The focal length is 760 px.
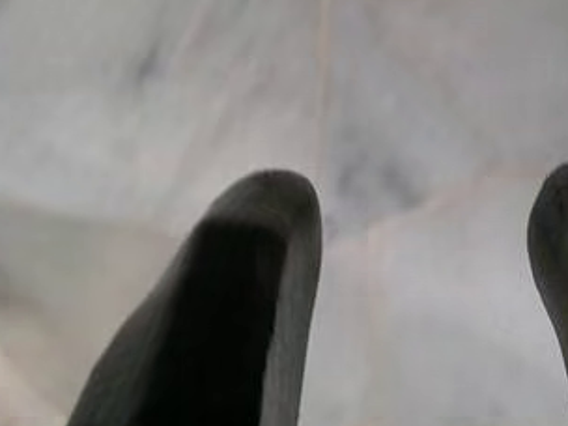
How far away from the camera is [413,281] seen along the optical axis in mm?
653

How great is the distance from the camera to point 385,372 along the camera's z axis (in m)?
0.682

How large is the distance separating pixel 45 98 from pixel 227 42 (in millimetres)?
192

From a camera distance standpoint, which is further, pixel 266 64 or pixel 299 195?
pixel 266 64

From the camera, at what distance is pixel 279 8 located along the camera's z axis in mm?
626

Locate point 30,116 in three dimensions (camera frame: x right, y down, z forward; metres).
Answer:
(-0.237, -0.092, 0.739)

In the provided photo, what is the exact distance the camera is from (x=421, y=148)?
621mm

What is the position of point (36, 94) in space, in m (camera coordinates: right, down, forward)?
(-0.229, -0.112, 0.728)

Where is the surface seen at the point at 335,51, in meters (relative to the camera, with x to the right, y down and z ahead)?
(0.043, -0.134, 0.621)

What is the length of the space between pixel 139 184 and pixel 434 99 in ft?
0.928

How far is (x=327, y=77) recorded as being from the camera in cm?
62.9

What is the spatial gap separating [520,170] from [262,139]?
22.1 centimetres

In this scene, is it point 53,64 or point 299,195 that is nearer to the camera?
point 299,195

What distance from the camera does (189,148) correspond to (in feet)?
2.248

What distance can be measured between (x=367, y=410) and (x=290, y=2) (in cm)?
36.7

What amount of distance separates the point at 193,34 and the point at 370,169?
19.2 centimetres

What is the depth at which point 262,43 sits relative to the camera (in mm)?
639

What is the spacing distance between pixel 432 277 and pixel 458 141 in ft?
0.396

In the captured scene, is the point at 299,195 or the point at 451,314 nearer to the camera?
the point at 299,195

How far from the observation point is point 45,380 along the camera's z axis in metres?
0.841

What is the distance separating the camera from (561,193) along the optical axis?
91 mm
